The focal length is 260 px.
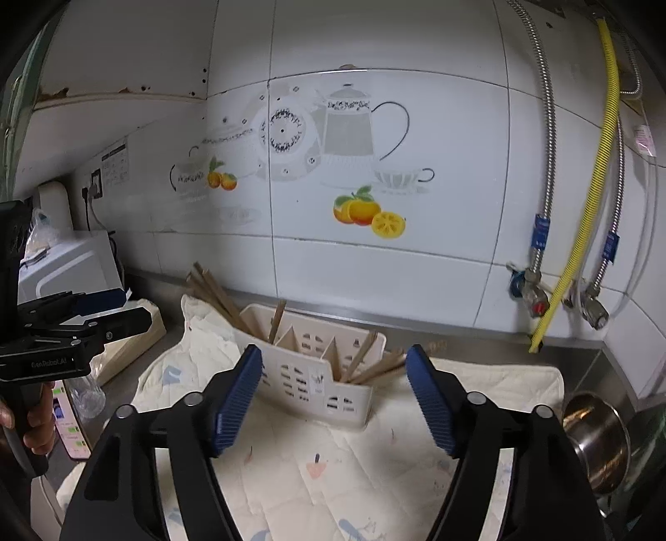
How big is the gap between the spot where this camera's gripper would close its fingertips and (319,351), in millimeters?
228

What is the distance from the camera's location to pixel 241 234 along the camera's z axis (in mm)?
407

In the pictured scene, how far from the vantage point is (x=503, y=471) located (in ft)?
0.737

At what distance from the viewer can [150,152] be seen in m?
0.383

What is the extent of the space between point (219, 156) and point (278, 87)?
0.482 ft

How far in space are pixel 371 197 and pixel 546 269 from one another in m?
0.283

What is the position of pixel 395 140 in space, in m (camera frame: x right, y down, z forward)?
(0.079, -0.179, 0.279)

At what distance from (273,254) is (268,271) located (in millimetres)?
35

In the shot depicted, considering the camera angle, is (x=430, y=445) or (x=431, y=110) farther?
(x=430, y=445)

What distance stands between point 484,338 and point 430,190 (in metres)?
0.232

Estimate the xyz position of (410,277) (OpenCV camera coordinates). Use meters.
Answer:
(0.112, -0.008, 0.355)

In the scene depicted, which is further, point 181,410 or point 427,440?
point 427,440

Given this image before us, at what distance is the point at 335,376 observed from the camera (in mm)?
328

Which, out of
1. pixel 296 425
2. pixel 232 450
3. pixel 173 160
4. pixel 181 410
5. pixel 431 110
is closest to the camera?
pixel 181 410

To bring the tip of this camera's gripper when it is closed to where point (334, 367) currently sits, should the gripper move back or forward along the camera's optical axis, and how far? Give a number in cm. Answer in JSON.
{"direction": "forward", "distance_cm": 20.2}

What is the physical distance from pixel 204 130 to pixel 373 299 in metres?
0.399

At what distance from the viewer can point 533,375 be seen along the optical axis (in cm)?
31.4

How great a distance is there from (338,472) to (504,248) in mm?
371

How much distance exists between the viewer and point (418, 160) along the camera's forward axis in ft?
0.927

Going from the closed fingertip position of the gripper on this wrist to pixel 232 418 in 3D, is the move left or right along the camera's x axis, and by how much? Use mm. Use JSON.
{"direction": "left", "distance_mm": 36}

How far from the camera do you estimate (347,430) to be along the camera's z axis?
0.323 meters

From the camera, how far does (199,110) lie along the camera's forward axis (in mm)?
321

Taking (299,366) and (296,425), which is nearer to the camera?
(299,366)

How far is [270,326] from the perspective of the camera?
0.358m

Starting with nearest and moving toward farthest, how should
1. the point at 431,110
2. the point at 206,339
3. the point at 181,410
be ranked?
the point at 181,410
the point at 431,110
the point at 206,339

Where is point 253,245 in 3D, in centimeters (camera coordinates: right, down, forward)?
(-13.0, -6.3, 40.8)

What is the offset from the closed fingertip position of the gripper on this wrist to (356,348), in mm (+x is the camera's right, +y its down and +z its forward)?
(30, 47, 193)
